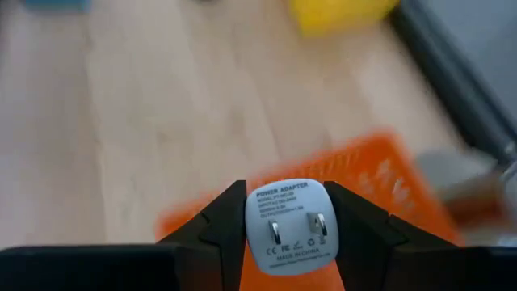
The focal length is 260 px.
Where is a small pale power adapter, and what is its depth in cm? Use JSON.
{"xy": [289, 226], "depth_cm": 8.5}
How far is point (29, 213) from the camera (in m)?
0.186
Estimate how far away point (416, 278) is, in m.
0.050
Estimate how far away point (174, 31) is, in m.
0.252
